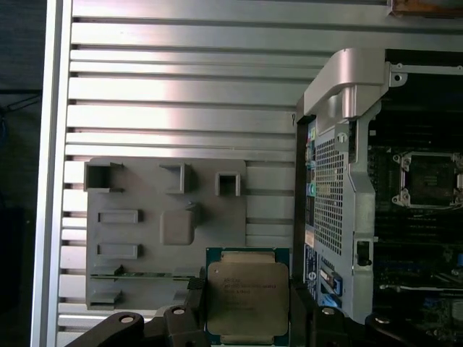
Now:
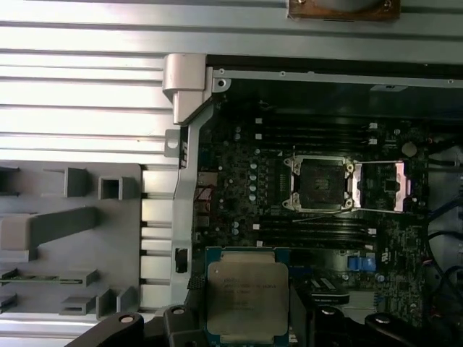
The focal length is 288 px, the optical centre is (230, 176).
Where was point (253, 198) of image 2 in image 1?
hidden
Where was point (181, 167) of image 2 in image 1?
[350, 161]
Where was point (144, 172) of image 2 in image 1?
[248, 168]
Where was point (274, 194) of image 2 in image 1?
[384, 190]
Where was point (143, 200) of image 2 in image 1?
[248, 197]
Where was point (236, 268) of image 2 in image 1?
moved
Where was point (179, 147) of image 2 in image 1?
[348, 141]
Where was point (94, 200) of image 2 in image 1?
[199, 196]
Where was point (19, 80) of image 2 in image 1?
[121, 76]
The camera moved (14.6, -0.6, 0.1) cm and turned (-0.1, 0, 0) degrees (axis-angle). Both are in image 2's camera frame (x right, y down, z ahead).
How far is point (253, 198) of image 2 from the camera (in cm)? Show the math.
Match in image 1: hidden, so can't triangulate
Depth by eye ≈ 37.1 cm
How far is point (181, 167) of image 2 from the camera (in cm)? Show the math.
Match in image 1: (350, 161)
Lens distortion: small
Corrected for the turn = (350, 161) rotated by (0.1, 0, 0) degrees = (350, 160)
Disparity in x = 350 - 181 = 169 px
Pixels from centre = 350 - 230 = 120 px
Depth = (focal length * move right - pixels from centre * move ahead) / disparity = (288 * 14.6 - 120 * 0.1) / 169 = (4204.8 - 12) / 169 = 4192.8 / 169 = 24.8 cm
